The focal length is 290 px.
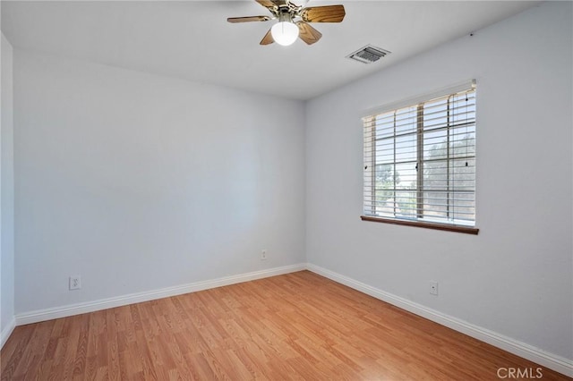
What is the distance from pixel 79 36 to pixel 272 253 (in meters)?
3.19

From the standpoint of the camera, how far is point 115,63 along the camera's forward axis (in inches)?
117

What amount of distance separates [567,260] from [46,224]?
4267mm

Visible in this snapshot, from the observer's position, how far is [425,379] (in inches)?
74.2

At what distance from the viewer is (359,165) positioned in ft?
11.6

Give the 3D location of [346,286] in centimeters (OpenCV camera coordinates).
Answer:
(75, 121, 363)

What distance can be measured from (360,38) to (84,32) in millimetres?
2312

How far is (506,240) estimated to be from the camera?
2.22 meters

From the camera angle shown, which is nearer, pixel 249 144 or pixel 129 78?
pixel 129 78

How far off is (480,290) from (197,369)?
2.29 metres

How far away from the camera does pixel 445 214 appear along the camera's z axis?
265cm

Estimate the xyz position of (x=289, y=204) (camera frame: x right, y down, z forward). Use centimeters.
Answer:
(5, 21, 429)

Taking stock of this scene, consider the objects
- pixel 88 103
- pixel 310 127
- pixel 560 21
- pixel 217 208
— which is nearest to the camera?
pixel 560 21

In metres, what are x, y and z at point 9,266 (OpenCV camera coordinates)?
(-2.40, 0.66, 2.49)

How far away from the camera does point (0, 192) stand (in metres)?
2.28

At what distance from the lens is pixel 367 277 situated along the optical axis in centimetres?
339

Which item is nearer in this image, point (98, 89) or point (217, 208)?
point (98, 89)

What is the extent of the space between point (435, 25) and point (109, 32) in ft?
8.73

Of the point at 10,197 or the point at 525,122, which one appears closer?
the point at 525,122

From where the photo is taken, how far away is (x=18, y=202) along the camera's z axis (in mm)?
2633

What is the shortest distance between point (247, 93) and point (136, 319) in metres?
2.94

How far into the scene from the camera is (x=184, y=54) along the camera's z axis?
9.07 ft

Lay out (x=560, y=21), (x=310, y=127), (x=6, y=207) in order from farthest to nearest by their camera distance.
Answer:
(x=310, y=127) > (x=6, y=207) > (x=560, y=21)
